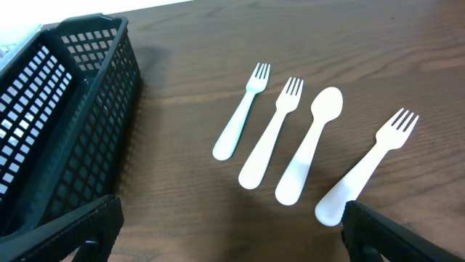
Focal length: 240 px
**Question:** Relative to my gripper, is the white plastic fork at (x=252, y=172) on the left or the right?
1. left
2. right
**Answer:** 2

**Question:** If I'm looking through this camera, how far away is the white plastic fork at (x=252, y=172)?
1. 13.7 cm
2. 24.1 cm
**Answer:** 2

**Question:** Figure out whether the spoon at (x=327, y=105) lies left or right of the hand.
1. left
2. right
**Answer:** 2

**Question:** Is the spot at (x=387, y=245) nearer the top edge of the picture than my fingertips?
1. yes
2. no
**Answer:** 2

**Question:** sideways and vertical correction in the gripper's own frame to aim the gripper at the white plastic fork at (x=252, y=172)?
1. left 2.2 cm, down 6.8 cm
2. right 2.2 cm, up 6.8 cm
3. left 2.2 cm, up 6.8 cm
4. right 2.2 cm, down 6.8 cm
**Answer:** 4

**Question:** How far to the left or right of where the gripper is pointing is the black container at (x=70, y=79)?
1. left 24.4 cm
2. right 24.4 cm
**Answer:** 1

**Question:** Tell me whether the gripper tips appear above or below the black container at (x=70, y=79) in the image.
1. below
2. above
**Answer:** 1

